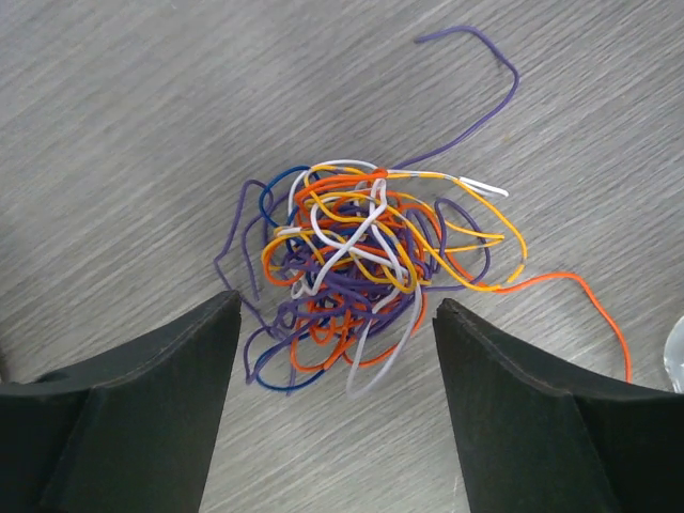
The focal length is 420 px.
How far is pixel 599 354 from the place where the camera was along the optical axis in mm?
202

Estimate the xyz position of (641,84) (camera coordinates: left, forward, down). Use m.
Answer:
(-0.140, 0.194, -0.080)

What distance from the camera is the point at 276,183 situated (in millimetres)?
203

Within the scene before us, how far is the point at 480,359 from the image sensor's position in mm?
102

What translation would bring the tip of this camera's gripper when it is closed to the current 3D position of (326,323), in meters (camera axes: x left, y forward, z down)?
(0.004, 0.022, 0.009)

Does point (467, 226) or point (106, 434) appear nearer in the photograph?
point (106, 434)

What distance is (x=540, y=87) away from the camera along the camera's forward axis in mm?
196

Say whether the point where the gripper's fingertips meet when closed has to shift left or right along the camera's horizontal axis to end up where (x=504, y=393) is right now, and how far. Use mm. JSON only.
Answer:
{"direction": "right", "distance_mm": 36}

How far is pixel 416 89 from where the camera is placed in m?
0.198

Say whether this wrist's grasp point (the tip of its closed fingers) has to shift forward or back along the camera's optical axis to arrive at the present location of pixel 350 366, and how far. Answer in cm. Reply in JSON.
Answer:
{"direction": "forward", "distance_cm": 5.9}

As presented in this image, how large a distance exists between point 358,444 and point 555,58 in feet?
0.688

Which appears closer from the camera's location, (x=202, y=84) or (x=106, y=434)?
(x=106, y=434)

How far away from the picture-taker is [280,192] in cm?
20.3

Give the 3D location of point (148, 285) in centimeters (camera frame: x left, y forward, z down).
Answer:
(9.8, 20.9, 1.5)

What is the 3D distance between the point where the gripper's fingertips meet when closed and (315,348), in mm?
66

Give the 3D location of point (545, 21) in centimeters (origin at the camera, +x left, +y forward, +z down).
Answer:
(-9.5, 19.4, -11.0)

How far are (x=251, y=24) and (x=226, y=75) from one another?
2.7cm

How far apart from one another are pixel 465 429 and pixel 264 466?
13.7 cm

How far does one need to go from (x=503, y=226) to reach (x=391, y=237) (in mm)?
80

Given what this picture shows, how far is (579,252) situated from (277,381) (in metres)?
0.161

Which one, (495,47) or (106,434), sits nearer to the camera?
(106,434)

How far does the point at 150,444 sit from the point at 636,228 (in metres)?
0.219

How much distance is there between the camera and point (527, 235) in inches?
7.89

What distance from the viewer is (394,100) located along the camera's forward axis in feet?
0.653

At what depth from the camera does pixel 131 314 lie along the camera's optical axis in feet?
0.691
